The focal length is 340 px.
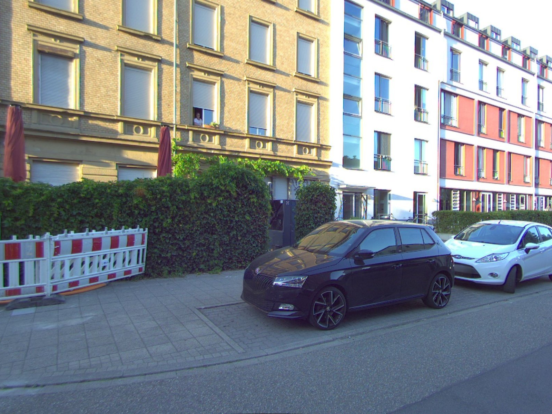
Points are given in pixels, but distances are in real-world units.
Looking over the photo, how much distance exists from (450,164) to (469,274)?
831 inches

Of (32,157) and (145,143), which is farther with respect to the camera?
(145,143)

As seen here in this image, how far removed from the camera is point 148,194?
7666mm

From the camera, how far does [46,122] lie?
12473mm

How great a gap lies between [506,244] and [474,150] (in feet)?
85.1

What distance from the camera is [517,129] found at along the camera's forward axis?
31928 mm

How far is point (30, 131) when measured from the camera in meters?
12.1

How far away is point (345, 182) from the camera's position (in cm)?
1943

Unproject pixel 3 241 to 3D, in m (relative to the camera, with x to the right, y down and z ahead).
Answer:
(-4.30, 0.52, 5.27)

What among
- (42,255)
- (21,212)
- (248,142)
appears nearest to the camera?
(42,255)

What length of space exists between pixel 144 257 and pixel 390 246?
5270 mm

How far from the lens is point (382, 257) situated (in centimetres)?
530

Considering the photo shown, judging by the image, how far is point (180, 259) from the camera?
26.5 ft

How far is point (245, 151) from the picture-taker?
54.5ft

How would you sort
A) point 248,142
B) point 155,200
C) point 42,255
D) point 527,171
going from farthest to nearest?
point 527,171
point 248,142
point 155,200
point 42,255

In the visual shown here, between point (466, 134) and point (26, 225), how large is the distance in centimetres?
2930

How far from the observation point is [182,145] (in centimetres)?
1496

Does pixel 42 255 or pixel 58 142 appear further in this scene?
pixel 58 142

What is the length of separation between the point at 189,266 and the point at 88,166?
25.6ft

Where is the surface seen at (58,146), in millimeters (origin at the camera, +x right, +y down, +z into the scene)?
(-8203, -2188, 12648)

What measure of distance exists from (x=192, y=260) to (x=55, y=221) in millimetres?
2972

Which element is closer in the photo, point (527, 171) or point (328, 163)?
point (328, 163)

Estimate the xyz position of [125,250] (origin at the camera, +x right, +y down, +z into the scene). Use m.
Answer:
(-3.17, 0.88, 7.11)
